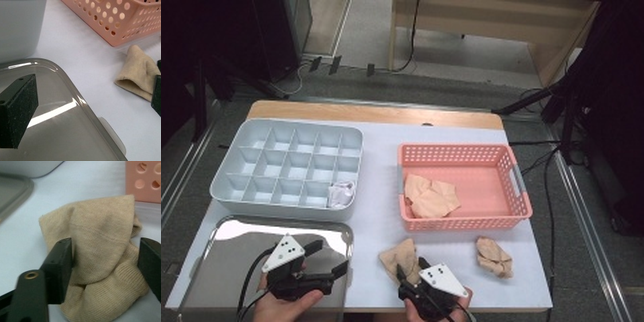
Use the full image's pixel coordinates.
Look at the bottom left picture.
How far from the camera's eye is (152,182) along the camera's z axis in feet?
0.418

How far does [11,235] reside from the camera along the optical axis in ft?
0.508

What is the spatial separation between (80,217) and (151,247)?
4.7cm

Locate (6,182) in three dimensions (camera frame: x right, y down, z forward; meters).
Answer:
(-0.109, -0.087, 0.226)

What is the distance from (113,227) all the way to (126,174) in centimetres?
6.7

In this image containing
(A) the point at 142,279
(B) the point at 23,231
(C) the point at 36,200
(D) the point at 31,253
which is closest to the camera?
(A) the point at 142,279

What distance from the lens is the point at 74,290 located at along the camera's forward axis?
0.090 meters

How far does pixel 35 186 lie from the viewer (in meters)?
0.211

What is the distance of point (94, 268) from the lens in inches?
3.79

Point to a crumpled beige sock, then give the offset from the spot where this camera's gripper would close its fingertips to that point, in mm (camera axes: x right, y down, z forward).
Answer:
(103, 262), offset (-4, 7, -14)

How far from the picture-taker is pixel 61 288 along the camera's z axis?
68 mm

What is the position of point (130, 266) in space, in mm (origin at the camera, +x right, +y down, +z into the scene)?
(31, 15, 87)

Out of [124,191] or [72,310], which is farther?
[124,191]

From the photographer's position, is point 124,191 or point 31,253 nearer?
point 31,253

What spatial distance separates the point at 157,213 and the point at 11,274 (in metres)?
0.143

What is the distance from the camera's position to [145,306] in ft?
0.291

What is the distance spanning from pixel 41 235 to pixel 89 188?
8.8cm

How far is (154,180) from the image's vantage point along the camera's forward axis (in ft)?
0.412
